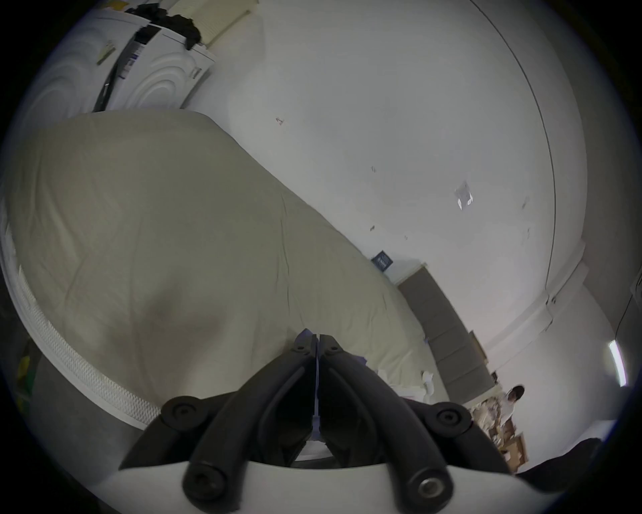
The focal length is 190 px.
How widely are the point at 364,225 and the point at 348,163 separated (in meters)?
0.452

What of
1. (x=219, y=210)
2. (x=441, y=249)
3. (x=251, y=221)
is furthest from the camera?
(x=441, y=249)

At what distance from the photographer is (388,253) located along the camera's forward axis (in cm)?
148.9

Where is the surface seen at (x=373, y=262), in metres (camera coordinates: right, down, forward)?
(0.403, 0.038, 1.438)

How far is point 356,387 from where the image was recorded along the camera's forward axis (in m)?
0.059

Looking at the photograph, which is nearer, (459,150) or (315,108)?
(315,108)

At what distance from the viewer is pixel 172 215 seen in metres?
0.308

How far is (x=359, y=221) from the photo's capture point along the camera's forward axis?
1.316 metres

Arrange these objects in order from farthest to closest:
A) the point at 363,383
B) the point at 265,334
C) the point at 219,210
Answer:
the point at 219,210 > the point at 265,334 > the point at 363,383

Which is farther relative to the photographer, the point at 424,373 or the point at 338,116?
the point at 338,116

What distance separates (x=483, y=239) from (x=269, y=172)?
6.562 ft

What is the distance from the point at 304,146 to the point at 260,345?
43.42 inches

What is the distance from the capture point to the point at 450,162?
1.074 metres

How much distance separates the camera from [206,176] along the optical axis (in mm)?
481

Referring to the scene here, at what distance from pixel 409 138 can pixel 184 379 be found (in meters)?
1.467

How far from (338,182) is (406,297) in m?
1.023

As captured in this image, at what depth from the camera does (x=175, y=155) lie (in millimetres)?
407

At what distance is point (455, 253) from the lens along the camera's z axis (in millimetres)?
1514

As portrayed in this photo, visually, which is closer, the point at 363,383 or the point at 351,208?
the point at 363,383

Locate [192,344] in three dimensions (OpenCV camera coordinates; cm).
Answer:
(-18.1, 12.2, 20.7)

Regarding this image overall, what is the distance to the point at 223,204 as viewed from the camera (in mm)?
470

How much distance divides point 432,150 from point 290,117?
0.971 metres

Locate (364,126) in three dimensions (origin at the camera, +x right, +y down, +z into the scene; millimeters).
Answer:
(263, -806, 968)
